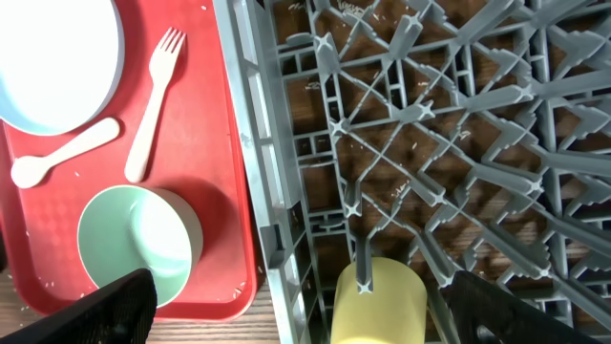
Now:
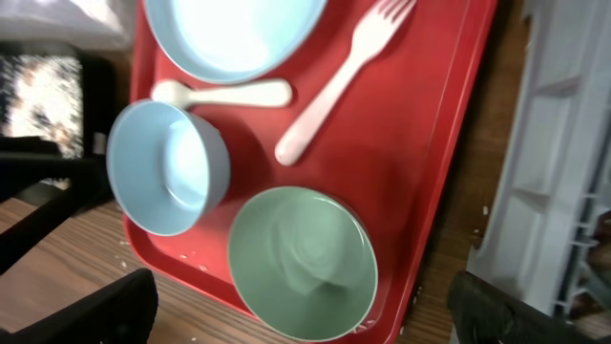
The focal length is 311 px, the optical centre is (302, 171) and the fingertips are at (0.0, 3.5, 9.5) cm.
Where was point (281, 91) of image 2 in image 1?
[112, 126]
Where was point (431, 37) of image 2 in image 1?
[204, 55]
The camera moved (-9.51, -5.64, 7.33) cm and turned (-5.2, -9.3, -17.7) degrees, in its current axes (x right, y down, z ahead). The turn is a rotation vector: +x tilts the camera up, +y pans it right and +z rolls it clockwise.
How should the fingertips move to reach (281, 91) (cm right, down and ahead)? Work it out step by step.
Match in image 1: (112, 126)
Lens distortion: small
Without the rotation = (112, 126) rotated by (5.2, 9.3, 17.7) degrees = (196, 56)
Shift in x = 196 - 281 = -85 px
Pixels from centre = 196 - 302 = -106 px
Depth = (focal length * move right - pixels from centre * move ahead) / shift = (311 * (-9.51) - (-106) * 7.33) / (-85) = (-2957.61 - (-776.98)) / (-85) = -2180.63 / (-85) = 25.7 cm
Right of the camera = (x - centre x) * depth / focal length = (281 - 302) * 25.7 / 311 = -1.7 cm
Down from the camera = (y - centre y) * depth / focal length = (91 - 171) * 25.7 / 311 = -6.6 cm
From the fingertips = (right, down, depth) - fingertips = (-1.7, -6.6, 25.7) - (0.0, 3.5, 9.5) = (-1.7, -10.1, 16.2) cm
Would the fingertips close on that exact spot? no
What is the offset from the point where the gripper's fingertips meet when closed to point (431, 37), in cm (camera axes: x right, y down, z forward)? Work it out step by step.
Match in image 1: (204, 55)
Lens distortion: small
Without the rotation = (204, 55) rotated by (5.2, 9.3, 17.7) degrees = (298, 8)
Shift in x = 298 - 431 = -133 px
Pixels from centre = 298 - 302 = -4 px
Depth = (focal length * move right - pixels from centre * move ahead) / shift = (311 * (-9.51) - (-4) * 7.33) / (-133) = (-2957.61 - (-29.32)) / (-133) = -2928.29 / (-133) = 22.0 cm
Right of the camera = (x - centre x) * depth / focal length = (431 - 302) * 22.0 / 311 = 9.1 cm
Down from the camera = (y - centre y) * depth / focal length = (37 - 171) * 22.0 / 311 = -9.5 cm
From the fingertips = (right, down, depth) - fingertips = (9.1, -9.5, 22.0) - (0.0, 3.5, 9.5) = (9.1, -13.0, 12.5) cm
Would the fingertips close on that exact spot? no
